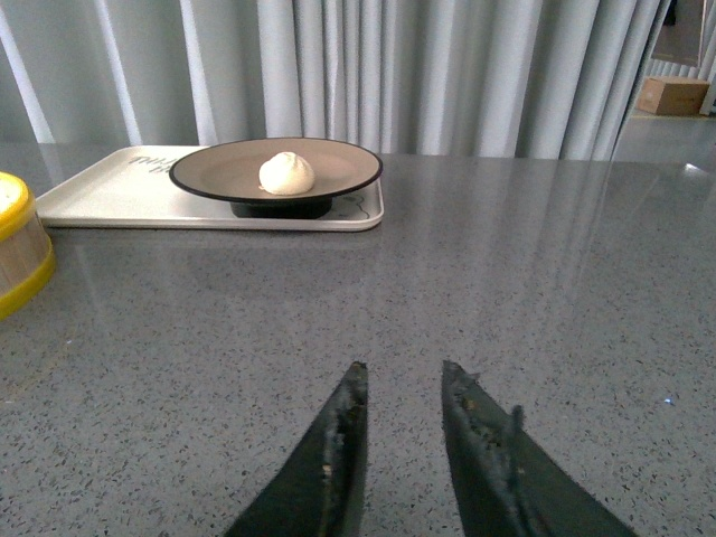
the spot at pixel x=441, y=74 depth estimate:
65.9 cm
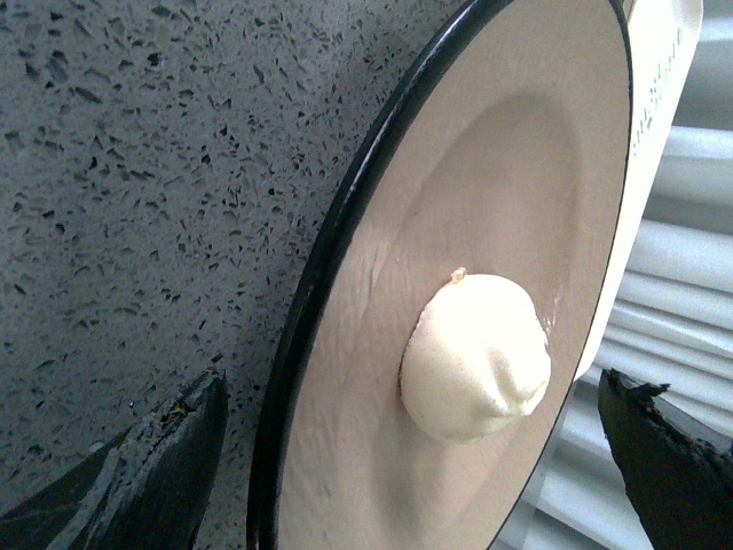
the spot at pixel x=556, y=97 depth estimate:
14.7 cm
